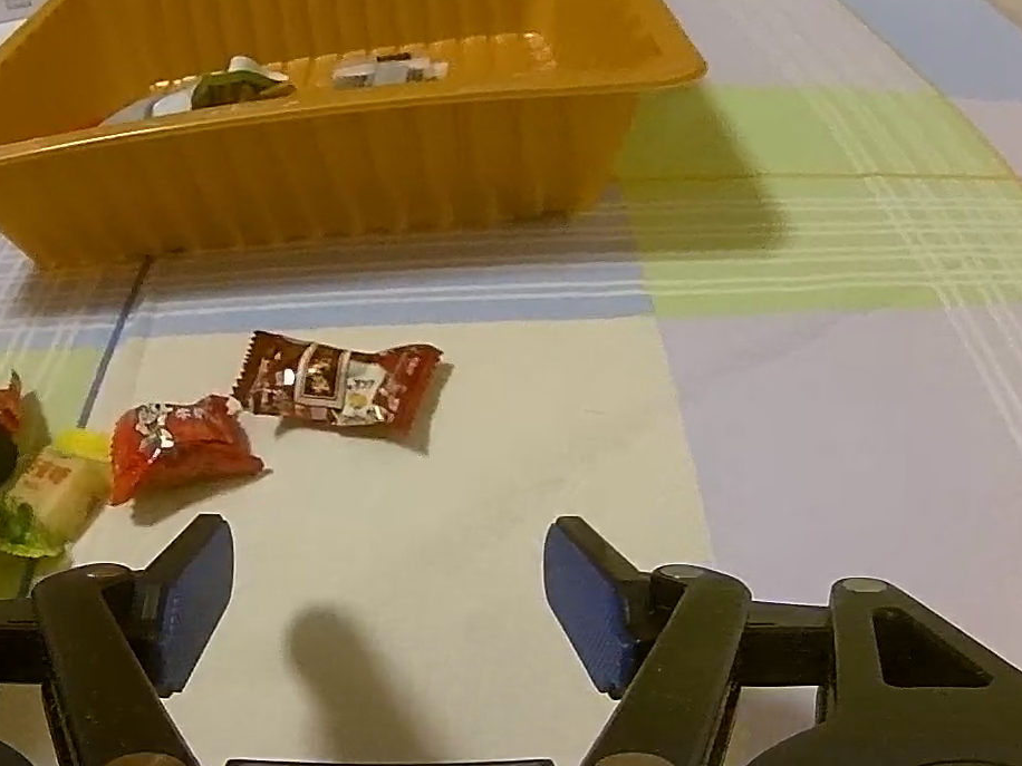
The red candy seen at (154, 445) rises 2 cm from the tabletop.
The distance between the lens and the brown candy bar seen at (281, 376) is 22 cm.
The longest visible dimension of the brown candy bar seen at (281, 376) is 5 cm.
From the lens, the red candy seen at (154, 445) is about 21 cm away.
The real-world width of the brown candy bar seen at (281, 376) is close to 2 cm.
